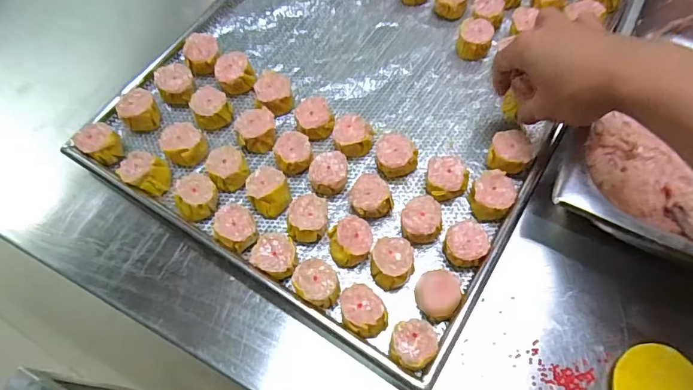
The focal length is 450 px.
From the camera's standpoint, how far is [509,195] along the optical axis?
0.401 meters

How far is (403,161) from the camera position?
423 millimetres

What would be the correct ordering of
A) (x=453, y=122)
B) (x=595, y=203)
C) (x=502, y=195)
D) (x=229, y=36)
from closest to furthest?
1. (x=595, y=203)
2. (x=502, y=195)
3. (x=453, y=122)
4. (x=229, y=36)

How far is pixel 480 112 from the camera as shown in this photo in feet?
1.567

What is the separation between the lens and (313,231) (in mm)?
404

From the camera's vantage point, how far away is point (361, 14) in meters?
0.551

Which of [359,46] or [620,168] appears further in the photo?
[359,46]

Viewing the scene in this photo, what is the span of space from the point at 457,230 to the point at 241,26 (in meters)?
0.348

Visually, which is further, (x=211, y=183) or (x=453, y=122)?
(x=453, y=122)

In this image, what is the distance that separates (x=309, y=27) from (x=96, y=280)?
1.173 feet

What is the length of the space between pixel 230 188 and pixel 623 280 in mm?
372

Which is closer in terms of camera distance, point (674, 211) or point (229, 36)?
point (674, 211)

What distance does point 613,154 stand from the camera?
40.9 centimetres

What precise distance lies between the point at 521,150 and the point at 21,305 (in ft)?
4.900

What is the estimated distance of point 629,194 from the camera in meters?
0.389

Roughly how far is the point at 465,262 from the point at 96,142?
366mm

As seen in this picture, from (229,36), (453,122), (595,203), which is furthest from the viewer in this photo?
(229,36)

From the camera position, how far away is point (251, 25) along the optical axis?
0.538m

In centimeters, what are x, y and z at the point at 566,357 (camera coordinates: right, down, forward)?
(17.9, 13.2, 37.0)

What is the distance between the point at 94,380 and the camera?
1.269m

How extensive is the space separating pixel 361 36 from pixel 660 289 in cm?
39.7

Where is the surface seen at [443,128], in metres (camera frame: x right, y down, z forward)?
(0.101, -0.069, 0.471)

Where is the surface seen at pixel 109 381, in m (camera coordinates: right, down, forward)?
(-0.674, 0.531, 1.293)
